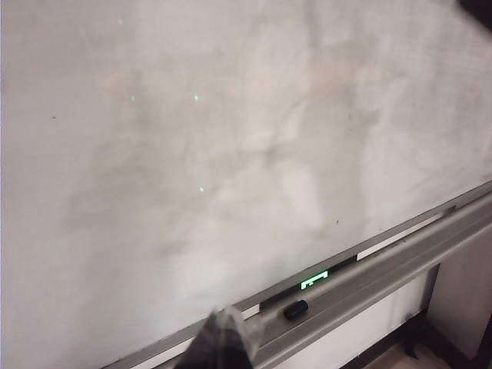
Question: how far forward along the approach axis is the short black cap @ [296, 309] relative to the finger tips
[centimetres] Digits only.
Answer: 26.4

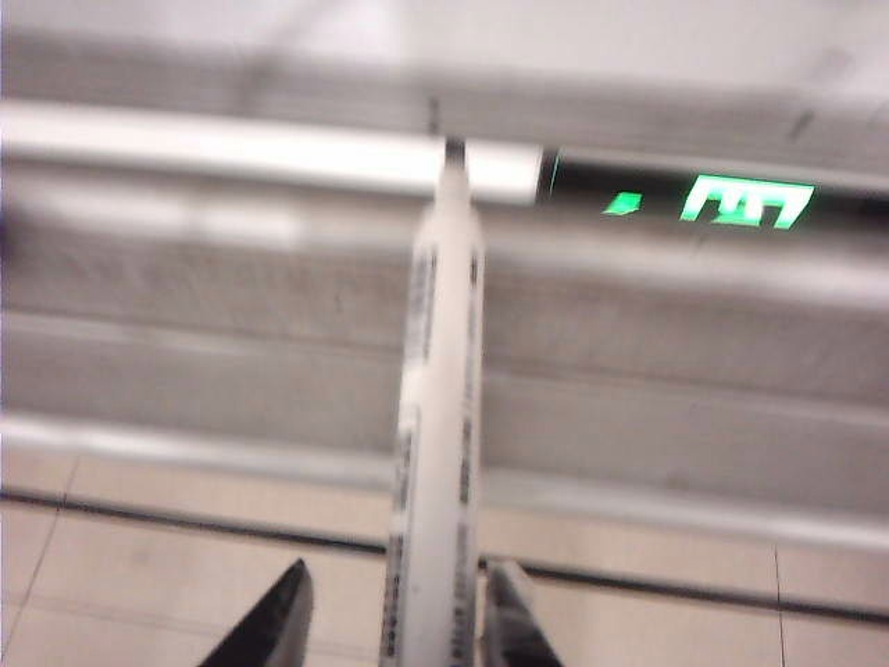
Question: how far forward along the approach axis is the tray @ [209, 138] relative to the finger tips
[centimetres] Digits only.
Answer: 8.2

